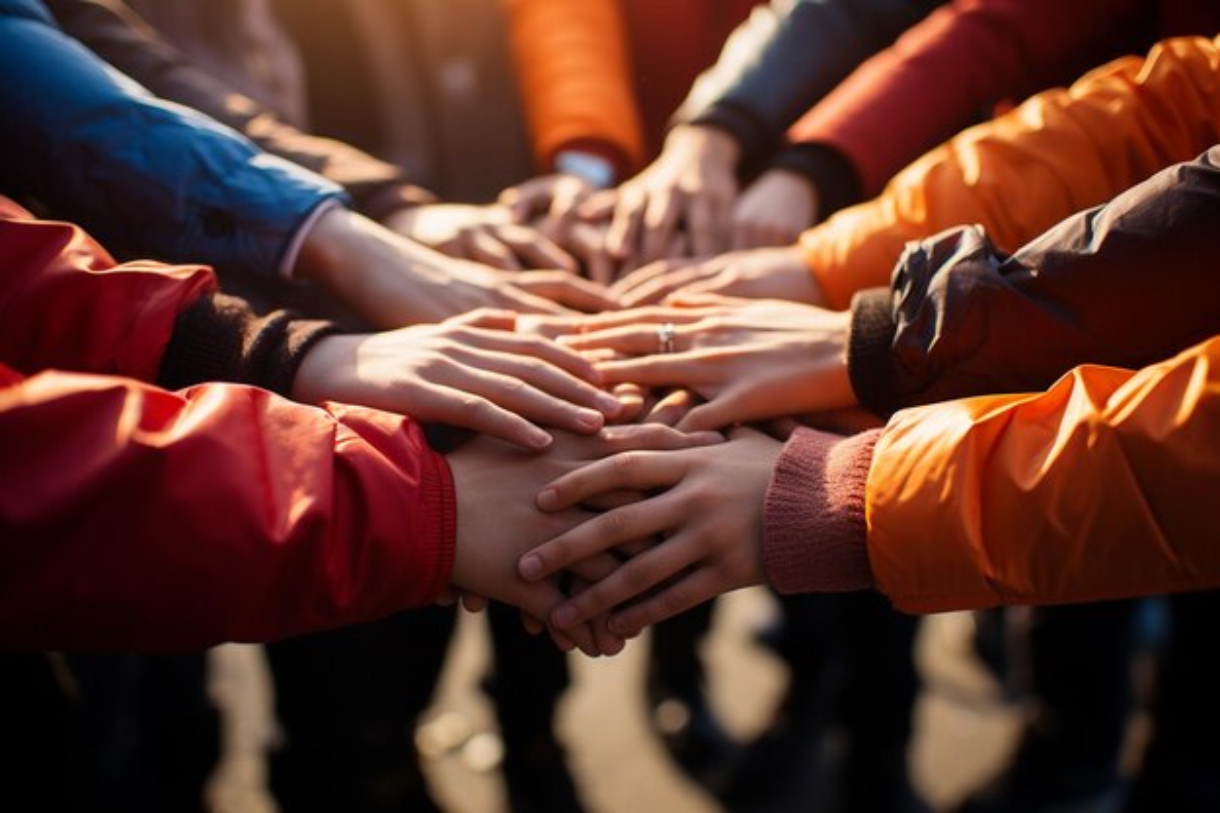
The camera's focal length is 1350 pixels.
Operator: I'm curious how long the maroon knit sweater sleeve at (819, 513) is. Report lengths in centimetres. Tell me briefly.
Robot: It comes to about 8.4 centimetres.
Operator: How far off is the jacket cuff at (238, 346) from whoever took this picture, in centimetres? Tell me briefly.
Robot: 75.4 centimetres or so.
